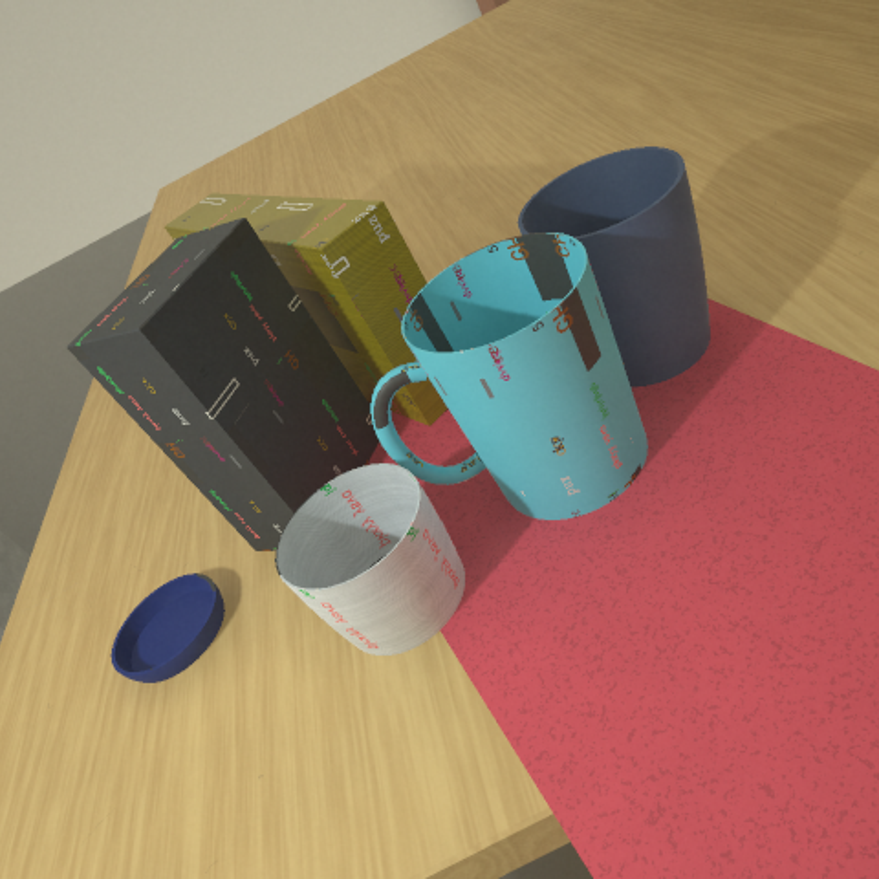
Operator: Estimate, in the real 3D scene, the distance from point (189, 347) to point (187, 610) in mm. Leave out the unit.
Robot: 176
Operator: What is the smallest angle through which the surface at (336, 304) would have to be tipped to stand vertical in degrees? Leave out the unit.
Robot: 0
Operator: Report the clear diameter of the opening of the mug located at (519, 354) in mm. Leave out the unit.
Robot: 93
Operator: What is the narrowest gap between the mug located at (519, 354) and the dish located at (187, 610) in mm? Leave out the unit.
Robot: 145
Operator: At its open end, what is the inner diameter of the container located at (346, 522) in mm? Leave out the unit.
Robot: 77
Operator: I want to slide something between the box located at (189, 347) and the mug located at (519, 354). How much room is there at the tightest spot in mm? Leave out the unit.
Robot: 75
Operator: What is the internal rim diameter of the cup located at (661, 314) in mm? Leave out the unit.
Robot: 89
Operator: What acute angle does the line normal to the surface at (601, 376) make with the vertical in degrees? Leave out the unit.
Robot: 88
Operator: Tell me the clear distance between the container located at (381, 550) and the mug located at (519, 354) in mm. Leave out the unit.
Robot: 7
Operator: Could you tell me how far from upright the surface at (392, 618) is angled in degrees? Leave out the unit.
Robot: 5
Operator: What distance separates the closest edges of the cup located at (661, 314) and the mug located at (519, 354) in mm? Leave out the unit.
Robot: 6
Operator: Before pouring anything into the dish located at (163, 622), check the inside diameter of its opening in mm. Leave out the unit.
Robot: 66
